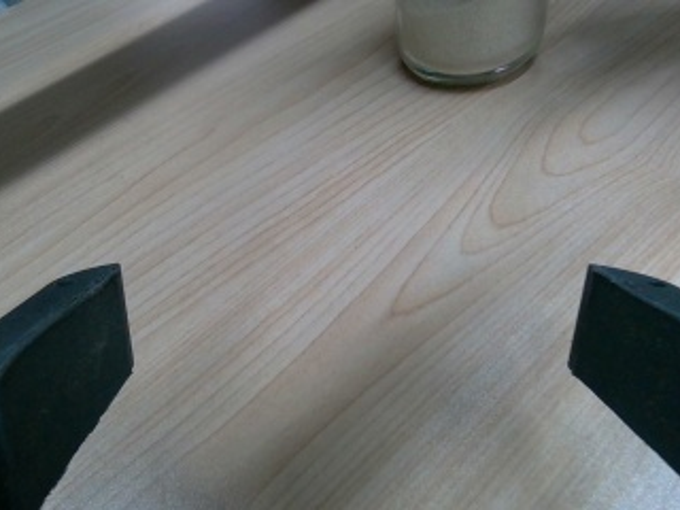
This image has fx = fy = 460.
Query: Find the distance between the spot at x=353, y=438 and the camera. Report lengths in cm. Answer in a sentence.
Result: Measured from the camera, the spot at x=353, y=438 is 11.6 cm away.
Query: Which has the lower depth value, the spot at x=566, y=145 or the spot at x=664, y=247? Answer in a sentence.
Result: Checking the spot at x=566, y=145 against the spot at x=664, y=247, the one with less depth is the spot at x=664, y=247.
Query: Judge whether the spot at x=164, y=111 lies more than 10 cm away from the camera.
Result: yes
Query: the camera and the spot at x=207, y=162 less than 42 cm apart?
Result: yes
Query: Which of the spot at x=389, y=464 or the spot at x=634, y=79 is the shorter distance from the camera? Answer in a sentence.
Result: Checking the spot at x=389, y=464 against the spot at x=634, y=79, the one with less depth is the spot at x=389, y=464.
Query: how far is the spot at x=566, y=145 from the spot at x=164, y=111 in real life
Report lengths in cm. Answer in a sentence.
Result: Taking depth into account, the spot at x=164, y=111 and the spot at x=566, y=145 are 18.7 cm apart.
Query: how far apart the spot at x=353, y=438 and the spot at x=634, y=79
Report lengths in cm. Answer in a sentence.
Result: The Euclidean distance from the spot at x=353, y=438 to the spot at x=634, y=79 measures 17.9 cm.
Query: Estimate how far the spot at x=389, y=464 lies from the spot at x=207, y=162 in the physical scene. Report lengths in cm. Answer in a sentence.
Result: A string stretched from the spot at x=207, y=162 to the spot at x=389, y=464 would measure 14.5 cm.
